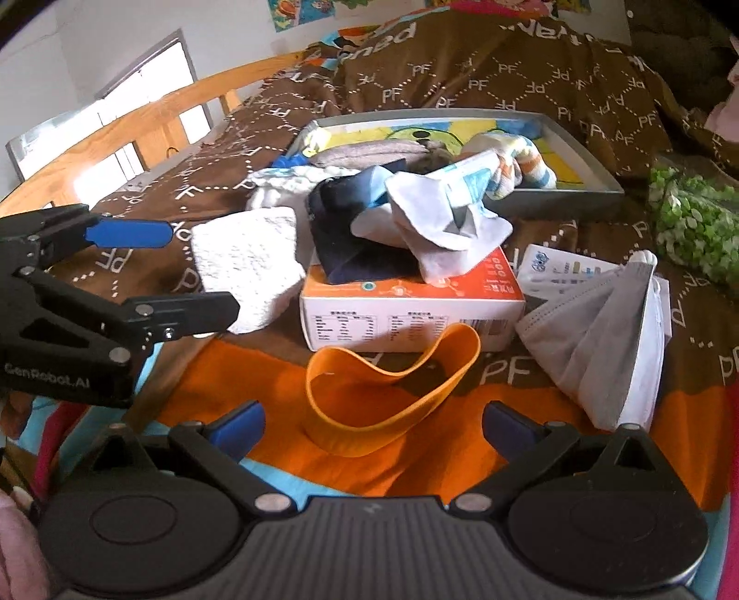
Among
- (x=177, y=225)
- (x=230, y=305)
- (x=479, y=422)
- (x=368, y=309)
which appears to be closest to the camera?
(x=230, y=305)

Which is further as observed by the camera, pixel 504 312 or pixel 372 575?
pixel 504 312

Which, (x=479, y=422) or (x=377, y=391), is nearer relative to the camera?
(x=479, y=422)

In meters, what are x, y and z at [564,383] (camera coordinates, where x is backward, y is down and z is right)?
(-0.164, 0.034, 0.104)

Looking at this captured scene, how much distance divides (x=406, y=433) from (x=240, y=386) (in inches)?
4.00

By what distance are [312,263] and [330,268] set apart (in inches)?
0.74

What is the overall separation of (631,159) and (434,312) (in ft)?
1.248

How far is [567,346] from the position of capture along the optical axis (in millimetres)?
167

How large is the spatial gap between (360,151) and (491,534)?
0.302 metres

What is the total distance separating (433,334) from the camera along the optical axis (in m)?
0.204

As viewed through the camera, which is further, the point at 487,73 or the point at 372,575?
the point at 487,73

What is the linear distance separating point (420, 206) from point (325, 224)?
2.83 inches

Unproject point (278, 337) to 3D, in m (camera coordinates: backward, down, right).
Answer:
(-0.221, 0.011, -0.063)

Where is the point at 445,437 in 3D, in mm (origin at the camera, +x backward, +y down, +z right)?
(-168, 61, 37)

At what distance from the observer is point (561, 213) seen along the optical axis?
266 millimetres

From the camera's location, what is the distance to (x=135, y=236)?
0.177 meters

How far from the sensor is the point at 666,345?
16.0 centimetres

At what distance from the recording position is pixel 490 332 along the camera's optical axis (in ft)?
0.657

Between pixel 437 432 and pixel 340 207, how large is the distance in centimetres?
14.9

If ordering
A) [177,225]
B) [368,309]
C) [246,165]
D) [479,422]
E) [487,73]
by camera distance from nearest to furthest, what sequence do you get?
[479,422], [368,309], [177,225], [246,165], [487,73]

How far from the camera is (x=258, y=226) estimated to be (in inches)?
6.84

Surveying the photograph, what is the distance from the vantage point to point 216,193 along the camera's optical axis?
0.320m

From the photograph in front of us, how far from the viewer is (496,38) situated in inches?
17.69
